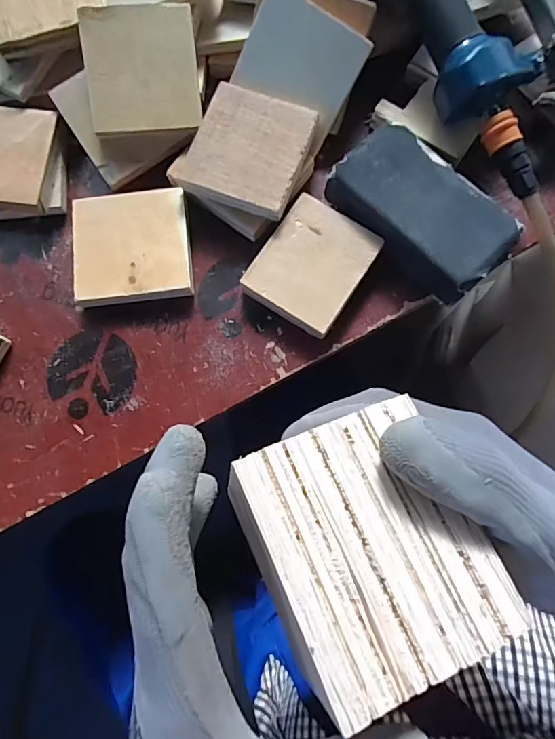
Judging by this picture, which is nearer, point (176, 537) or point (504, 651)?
point (176, 537)

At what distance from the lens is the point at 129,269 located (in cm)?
36.4

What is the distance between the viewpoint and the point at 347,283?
1.162 feet

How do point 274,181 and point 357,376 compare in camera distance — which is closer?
point 274,181

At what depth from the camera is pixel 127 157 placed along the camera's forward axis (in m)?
0.382

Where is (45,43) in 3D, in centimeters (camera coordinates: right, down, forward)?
(-18.6, -26.1, 37.3)

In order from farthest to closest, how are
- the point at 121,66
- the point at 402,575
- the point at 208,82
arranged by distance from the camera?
the point at 208,82 → the point at 121,66 → the point at 402,575

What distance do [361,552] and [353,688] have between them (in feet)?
0.131

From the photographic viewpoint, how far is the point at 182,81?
362mm

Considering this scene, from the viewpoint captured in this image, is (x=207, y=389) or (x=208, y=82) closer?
(x=207, y=389)

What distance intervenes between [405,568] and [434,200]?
28.0cm

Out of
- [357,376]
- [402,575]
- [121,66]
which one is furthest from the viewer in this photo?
[357,376]

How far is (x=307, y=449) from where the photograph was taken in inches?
6.80

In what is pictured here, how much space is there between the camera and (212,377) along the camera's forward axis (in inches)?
14.35

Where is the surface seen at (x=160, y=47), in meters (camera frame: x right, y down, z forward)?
(-0.090, -0.248, 0.358)

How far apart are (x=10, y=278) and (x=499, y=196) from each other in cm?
41.3

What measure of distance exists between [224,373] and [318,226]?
136 millimetres

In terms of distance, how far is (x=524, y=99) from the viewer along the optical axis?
0.391 m

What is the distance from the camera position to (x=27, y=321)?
377mm

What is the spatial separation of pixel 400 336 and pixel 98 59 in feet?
2.517

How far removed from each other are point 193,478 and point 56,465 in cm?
20.7

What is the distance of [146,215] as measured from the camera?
37.4 cm

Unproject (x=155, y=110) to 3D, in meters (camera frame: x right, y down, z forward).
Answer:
(-0.095, -0.203, 0.363)
